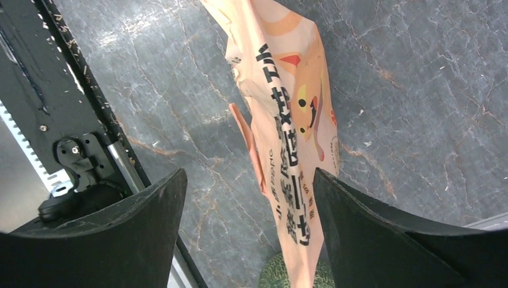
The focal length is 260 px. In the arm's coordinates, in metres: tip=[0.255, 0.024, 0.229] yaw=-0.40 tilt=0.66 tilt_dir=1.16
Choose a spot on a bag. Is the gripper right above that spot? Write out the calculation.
Bag: pixel (299, 76)
Going straight down, the gripper lands at: (249, 121)
Error right in the image ~ 0.043 m
Error up in the image ~ 0.057 m
Image right, in the arm's axes = (cos(yaw), sin(yaw)) = (cos(-0.40), sin(-0.40)) = (0.921, -0.389)
Image up, in the arm's axes = (-sin(yaw), cos(yaw)) = (0.389, 0.921)
Move = error right * image right + error up * image up = 0.043 * (0.921, -0.389) + 0.057 * (0.389, 0.921) = (0.062, 0.036) m
New position = tip + move = (0.255, 0.024) + (0.062, 0.036) = (0.317, 0.060) m
Length of the move = sqrt(0.062**2 + 0.036**2) = 0.072 m
Lined up (within 0.02 m)? 0.072 >= 0.02, so no
